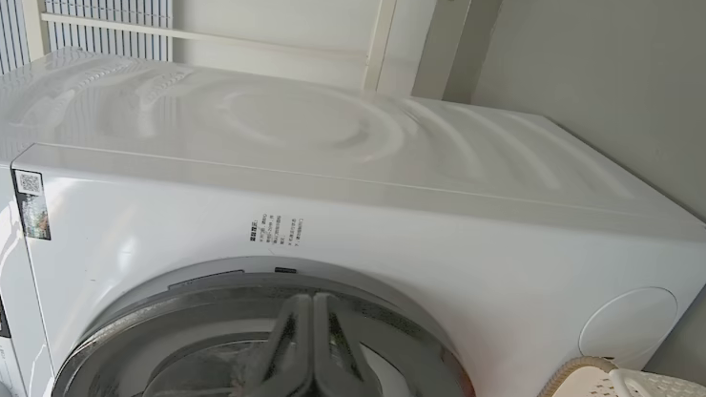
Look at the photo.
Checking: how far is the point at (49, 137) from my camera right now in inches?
Around 17.6 inches.
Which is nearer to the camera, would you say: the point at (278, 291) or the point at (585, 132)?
The point at (278, 291), it seems.
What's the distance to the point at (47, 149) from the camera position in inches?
16.7 inches, roughly.
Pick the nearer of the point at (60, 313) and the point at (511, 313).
The point at (60, 313), it seems.
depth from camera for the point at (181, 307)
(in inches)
16.1 inches from the camera.
